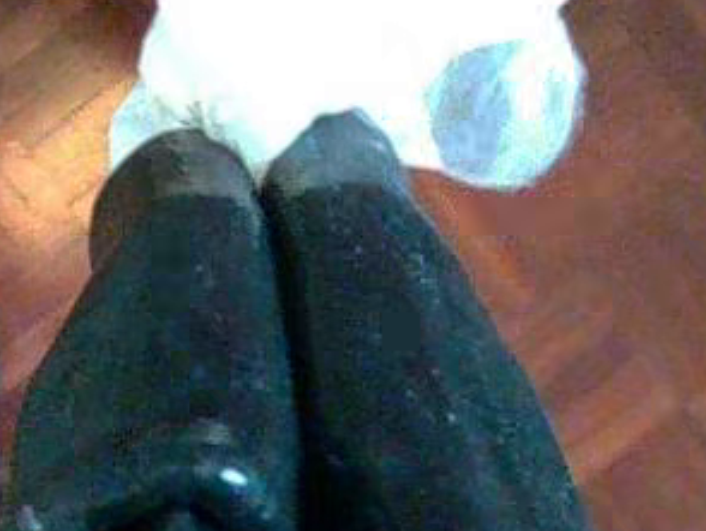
What's the z-distance of point column 659, row 493 from the camera, in cm?
=> 69.4
How far is point column 3, row 323 from where the picture was taken, in cm?
=> 63.1
Which has the larger depth value, the crumpled white tissue near column 359, row 25 or point column 70, row 109?
=> point column 70, row 109
What is the Euclidean distance between point column 361, row 227 and the crumpled white tissue near column 359, row 25, in cm?
=> 2.8
